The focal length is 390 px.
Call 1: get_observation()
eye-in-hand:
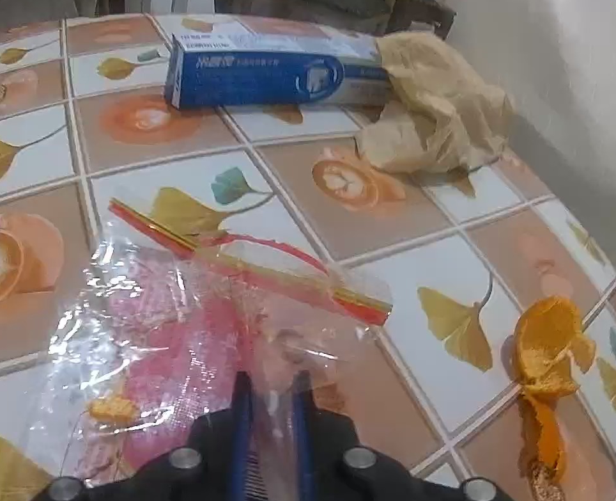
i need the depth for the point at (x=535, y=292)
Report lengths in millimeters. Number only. 214
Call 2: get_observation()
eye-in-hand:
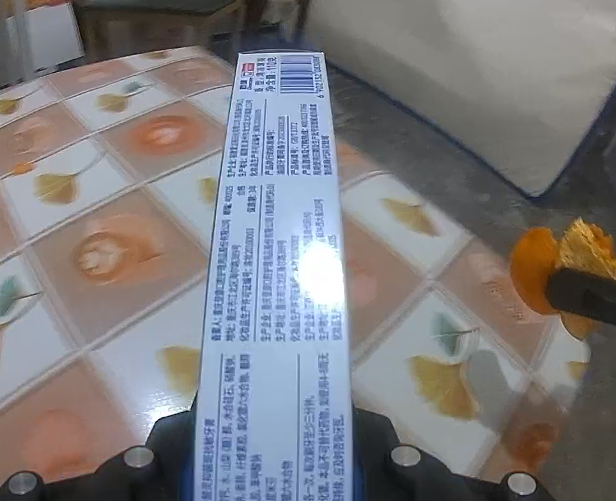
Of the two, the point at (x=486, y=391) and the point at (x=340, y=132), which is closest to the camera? point at (x=486, y=391)
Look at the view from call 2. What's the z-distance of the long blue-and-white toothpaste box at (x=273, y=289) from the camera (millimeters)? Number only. 95
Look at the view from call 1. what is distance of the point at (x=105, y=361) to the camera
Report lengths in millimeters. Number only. 125
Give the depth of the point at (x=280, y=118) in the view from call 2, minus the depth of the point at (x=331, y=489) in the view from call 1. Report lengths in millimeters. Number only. 58
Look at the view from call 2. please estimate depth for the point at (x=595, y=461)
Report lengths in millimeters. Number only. 696
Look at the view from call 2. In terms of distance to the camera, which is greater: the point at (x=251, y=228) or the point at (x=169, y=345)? point at (x=169, y=345)
